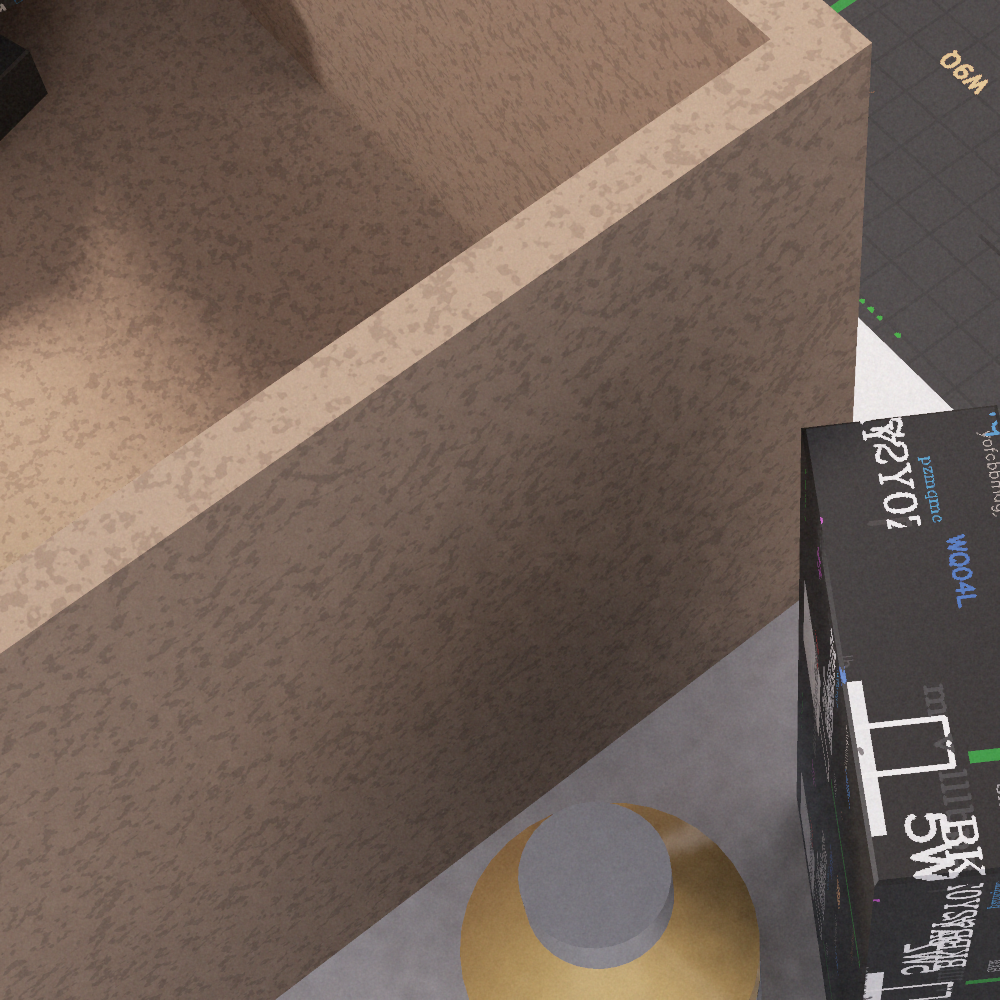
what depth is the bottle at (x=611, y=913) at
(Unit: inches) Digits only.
17.9
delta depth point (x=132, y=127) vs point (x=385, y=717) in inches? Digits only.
8.4
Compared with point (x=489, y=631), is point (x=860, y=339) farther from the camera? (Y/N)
Y
